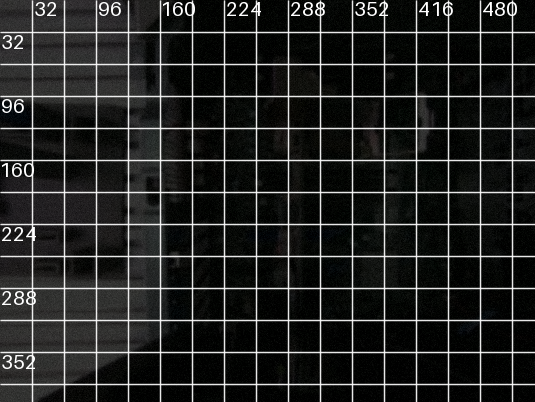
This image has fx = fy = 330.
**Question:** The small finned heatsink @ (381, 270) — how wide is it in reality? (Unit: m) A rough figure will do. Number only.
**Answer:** 0.04

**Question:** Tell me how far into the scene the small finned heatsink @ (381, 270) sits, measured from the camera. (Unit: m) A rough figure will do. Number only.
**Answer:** 0.38

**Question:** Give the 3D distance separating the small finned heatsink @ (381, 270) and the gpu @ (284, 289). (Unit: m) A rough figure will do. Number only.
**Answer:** 0.27

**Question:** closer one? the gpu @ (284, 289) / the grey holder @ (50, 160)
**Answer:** gpu

